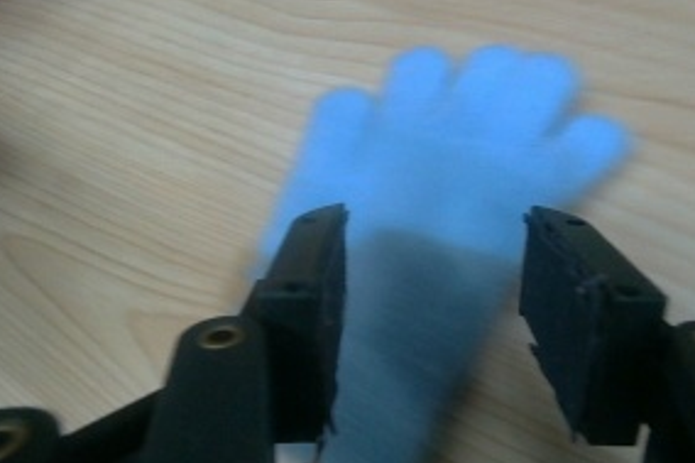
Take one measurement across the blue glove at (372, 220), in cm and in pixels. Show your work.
True size ~ 6.9 cm
Endpoints: (294, 171), (500, 302)
Size in the image = sqrt((500 - 294)**2 + (302 - 171)**2) = 244 px
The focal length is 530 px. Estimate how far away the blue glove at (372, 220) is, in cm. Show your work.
Depth = focal length * true size / size in the image = 530 * 6.9 / 244 = 15.0 cm
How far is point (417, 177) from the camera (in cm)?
14.5
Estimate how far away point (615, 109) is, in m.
0.155
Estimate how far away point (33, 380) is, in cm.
14.7
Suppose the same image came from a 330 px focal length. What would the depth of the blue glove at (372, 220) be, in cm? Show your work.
Depth = focal length * true size / size in the image = 330 * 6.9 / 244 = 9.3 cm
